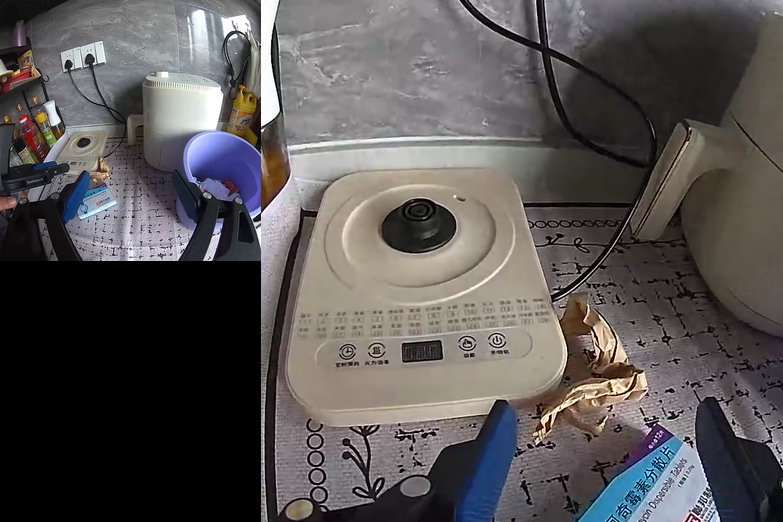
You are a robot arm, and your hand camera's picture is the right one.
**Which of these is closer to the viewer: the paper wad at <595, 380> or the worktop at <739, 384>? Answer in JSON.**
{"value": "paper wad"}

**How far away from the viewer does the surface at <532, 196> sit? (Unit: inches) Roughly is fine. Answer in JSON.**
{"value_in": 16}

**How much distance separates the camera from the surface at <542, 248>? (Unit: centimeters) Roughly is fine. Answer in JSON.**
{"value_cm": 35}

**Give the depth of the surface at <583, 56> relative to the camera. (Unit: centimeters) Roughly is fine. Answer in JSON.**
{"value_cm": 33}

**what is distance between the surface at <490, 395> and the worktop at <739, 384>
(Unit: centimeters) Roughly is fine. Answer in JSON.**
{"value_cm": 19}

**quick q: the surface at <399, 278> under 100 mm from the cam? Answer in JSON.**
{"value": false}

